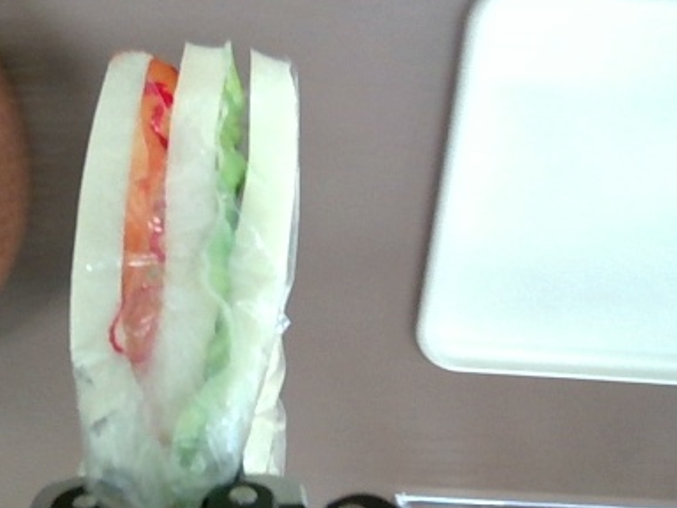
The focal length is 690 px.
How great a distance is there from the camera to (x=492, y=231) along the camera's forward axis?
46.3cm

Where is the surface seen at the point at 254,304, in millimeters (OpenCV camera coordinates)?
(-17, 10, 137)

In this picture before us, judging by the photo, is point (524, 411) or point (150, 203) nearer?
point (150, 203)

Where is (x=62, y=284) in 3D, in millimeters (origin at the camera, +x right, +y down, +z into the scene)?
(-188, 21, 453)

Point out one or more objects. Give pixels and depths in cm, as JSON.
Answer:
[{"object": "sandwich", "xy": [184, 281], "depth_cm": 13.5}]

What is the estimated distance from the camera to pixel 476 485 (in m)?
0.55

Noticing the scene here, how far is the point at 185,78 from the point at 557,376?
0.42 meters

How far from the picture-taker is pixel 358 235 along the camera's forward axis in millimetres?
460

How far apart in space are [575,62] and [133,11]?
0.885 feet

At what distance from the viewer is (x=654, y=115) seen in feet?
1.45

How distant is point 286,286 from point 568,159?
0.35 m

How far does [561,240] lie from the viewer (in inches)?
18.53

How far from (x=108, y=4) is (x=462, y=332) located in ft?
1.04

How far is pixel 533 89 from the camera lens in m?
0.43

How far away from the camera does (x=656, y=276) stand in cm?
48.7

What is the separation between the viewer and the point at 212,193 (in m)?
0.14

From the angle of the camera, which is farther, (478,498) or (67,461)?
(478,498)

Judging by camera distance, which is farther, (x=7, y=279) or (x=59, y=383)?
(x=59, y=383)
